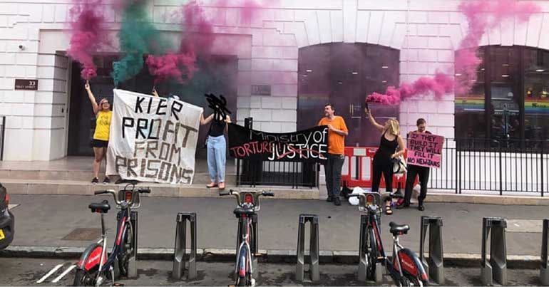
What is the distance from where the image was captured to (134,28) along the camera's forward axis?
9.67 m

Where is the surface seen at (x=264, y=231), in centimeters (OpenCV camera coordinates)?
(-15, 138, 621)

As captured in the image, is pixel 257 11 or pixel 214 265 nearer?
pixel 214 265

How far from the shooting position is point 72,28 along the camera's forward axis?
10188mm

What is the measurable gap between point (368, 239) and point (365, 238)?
43 millimetres

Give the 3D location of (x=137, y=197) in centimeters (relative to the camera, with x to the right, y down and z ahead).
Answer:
(-156, 62, 455)

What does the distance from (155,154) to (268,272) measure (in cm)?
479

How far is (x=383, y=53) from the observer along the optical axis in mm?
10711

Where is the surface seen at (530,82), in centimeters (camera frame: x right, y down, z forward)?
(691, -164, 1077)

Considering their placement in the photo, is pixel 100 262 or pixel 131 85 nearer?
pixel 100 262

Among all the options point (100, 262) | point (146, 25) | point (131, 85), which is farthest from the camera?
point (131, 85)

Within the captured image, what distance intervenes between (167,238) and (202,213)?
1449 millimetres

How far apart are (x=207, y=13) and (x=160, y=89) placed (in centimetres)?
242

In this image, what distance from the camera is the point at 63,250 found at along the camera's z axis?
17.3ft

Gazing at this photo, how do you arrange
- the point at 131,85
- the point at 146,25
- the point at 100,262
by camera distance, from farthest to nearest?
the point at 131,85
the point at 146,25
the point at 100,262

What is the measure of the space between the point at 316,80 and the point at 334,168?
11.5 feet

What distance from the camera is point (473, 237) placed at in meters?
6.05

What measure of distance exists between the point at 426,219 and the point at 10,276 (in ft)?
16.0

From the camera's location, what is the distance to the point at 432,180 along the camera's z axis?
385 inches

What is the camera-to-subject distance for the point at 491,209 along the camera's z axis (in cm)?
791

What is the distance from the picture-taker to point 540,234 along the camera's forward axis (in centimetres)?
628

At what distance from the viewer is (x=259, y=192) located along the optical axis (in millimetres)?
4438

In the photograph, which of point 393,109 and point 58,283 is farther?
point 393,109
